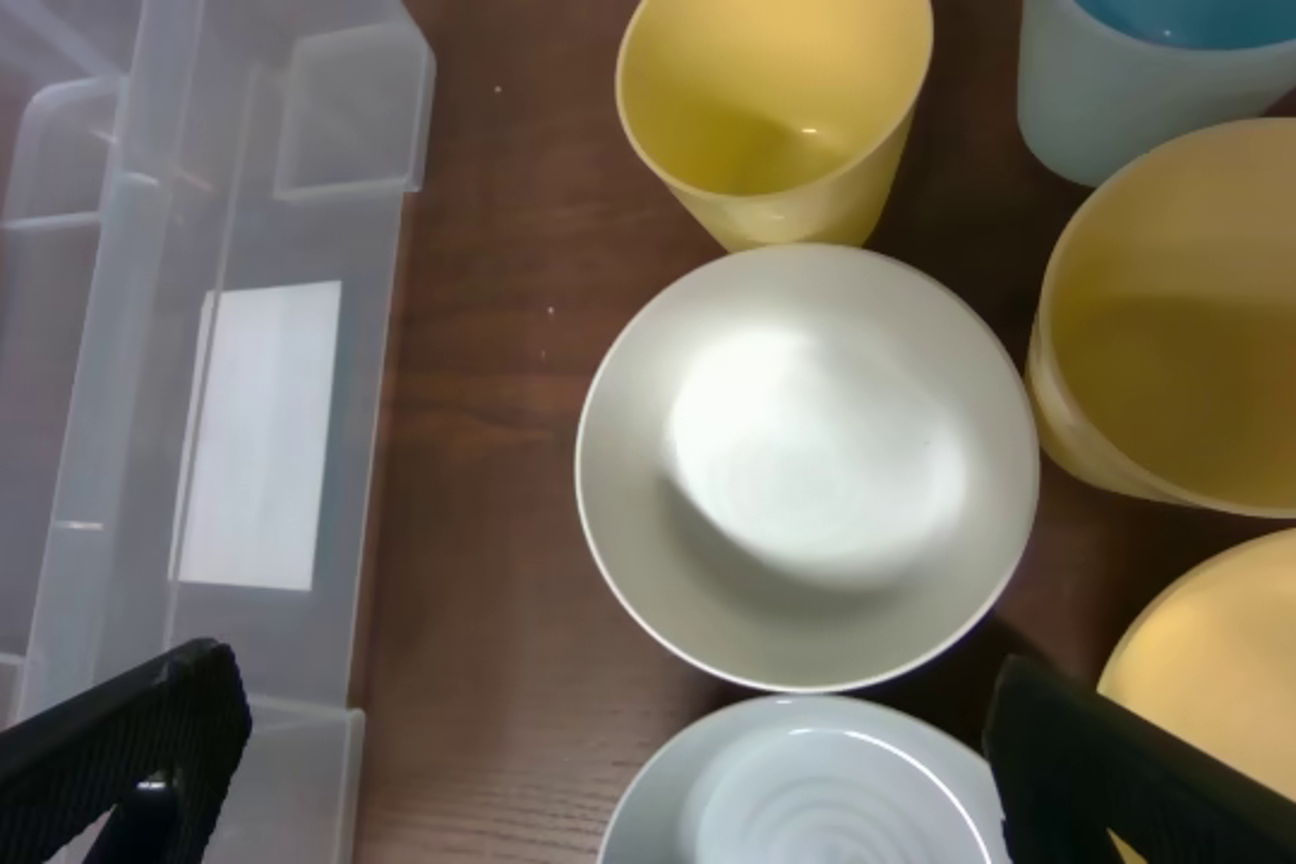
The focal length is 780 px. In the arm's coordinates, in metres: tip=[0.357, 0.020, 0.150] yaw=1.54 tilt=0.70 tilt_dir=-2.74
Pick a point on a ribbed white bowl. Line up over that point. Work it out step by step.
Ribbed white bowl: at (805, 805)
Where the gripper would land: (761, 642)
Gap right in the picture ≈ 0.007 m
Gap up in the picture ≈ -0.048 m
Picture right, in the arm's axes = (cos(yaw), sin(yaw)) = (cos(1.54), sin(1.54)) = (0.031, 1.000)
Picture up, in the arm's axes = (-sin(yaw), cos(yaw)) = (-1.000, 0.031)
Move = gap right * picture right + gap up * picture up = 0.007 * (0.031, 1.000) + (-0.048) * (-1.000, 0.031) = (0.048, 0.006) m
Goal = tip + move = (0.357, 0.020) + (0.048, 0.006) = (0.405, 0.026) m
Length of the move = sqrt(0.048^2 + 0.006^2) = 0.048 m
Lined up already (within 0.02 m)? 0.048 >= 0.02, so no
